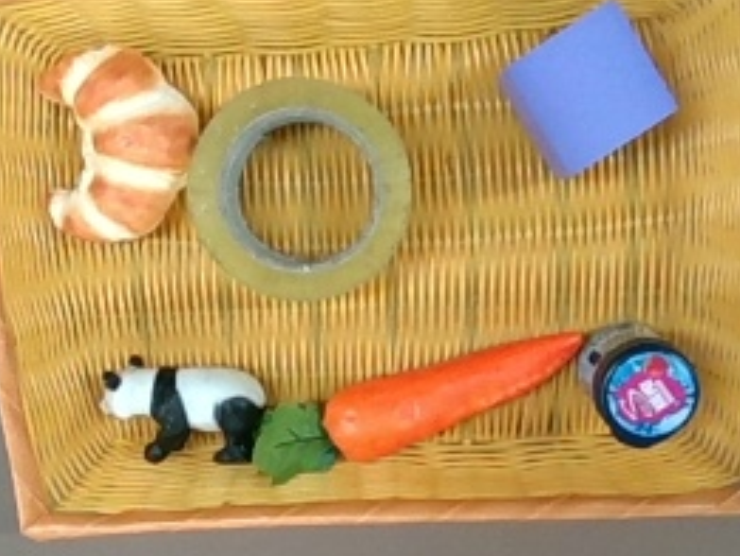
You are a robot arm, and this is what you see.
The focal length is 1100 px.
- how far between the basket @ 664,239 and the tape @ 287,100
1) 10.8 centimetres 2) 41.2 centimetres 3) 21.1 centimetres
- 3)
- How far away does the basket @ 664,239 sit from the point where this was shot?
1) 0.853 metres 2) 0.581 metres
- 2)
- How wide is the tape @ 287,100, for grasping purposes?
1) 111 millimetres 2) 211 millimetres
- 1)
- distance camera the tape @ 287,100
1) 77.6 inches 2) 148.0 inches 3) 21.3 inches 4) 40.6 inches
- 3)
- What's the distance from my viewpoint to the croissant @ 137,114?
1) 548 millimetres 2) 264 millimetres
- 1)
